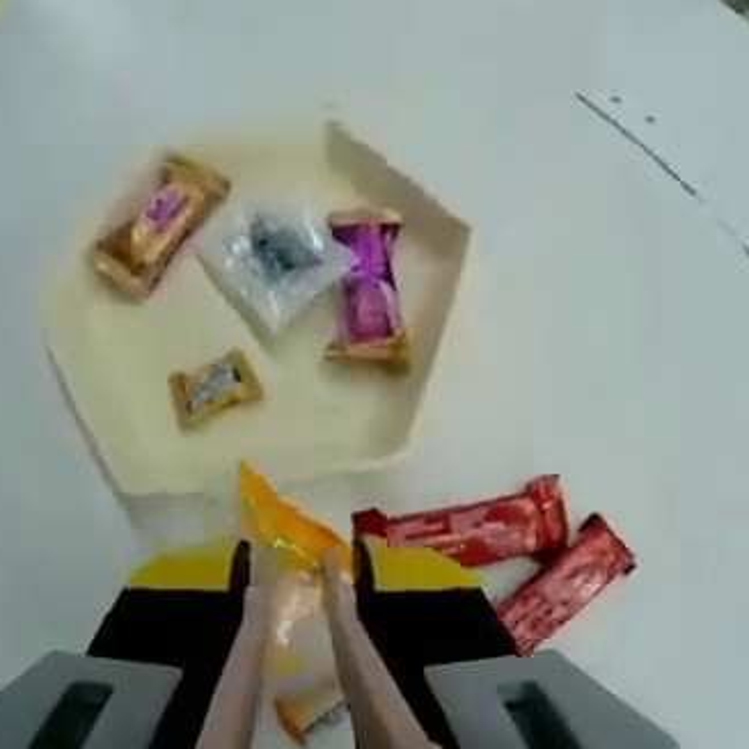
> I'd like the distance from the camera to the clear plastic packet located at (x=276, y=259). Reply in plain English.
It's 0.242 metres away.
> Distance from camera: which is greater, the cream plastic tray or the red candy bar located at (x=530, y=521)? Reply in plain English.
Probably the cream plastic tray.
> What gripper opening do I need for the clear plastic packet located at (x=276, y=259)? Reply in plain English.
It measures about 0.060 metres.
